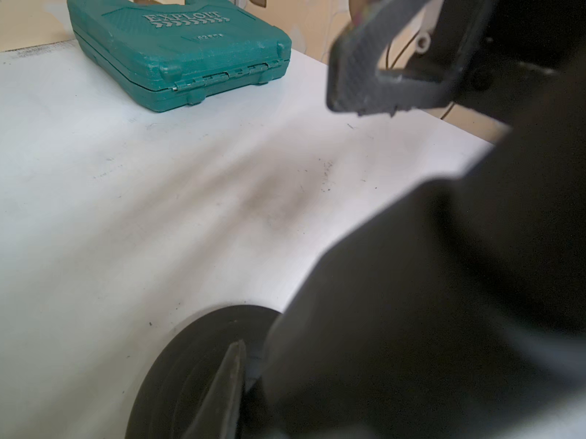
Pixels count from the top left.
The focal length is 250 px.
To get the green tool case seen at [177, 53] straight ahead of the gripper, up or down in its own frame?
Up.
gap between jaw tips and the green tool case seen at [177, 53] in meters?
About 0.293 m.
